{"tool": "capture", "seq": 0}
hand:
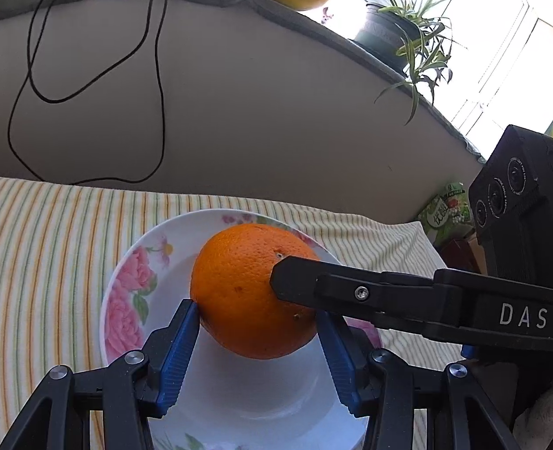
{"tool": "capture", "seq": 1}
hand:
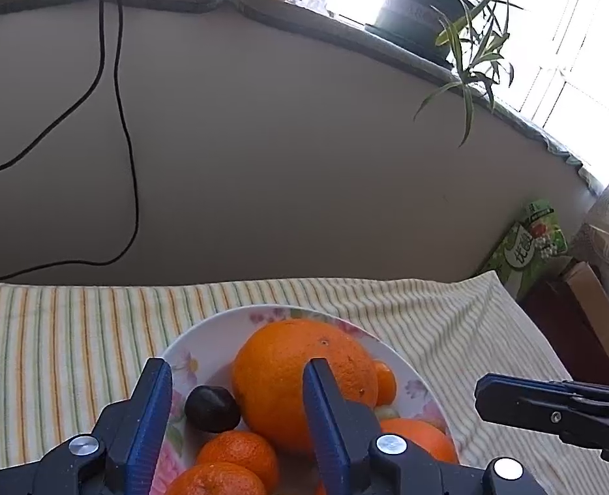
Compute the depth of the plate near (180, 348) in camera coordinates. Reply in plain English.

Looks like 185 millimetres.

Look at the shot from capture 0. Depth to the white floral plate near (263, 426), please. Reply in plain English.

Close to 118 millimetres.

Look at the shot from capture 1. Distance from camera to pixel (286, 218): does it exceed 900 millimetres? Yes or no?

no

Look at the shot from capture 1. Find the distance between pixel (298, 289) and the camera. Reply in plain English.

About 305 millimetres.

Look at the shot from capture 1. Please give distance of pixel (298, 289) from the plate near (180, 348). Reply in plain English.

Straight line: 133 millimetres.

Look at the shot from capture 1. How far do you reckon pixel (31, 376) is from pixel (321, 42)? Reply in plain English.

I'd say 389 millimetres.

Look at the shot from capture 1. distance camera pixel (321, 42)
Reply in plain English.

Roughly 380 millimetres from the viewpoint.

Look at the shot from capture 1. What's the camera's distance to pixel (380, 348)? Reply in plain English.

Its depth is about 244 millimetres.

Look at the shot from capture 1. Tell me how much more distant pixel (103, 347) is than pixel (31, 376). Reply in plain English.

by 34 millimetres

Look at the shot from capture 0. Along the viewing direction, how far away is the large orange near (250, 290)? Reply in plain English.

107 millimetres from the camera.

